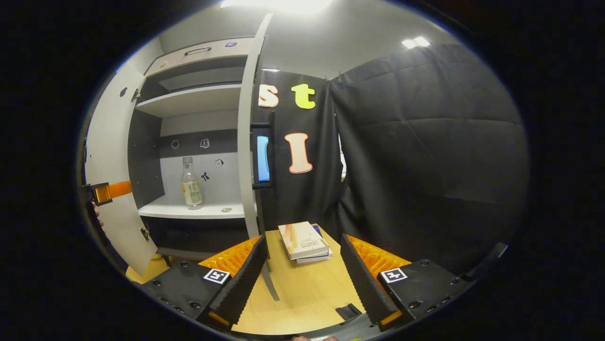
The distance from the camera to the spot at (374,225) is 0.775 meters.
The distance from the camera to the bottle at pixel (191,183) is 0.373 meters.
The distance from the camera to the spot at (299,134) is 1.009 meters.
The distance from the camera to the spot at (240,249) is 0.106 meters.
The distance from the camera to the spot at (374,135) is 0.761 meters.
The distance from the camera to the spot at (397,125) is 0.609 meters.
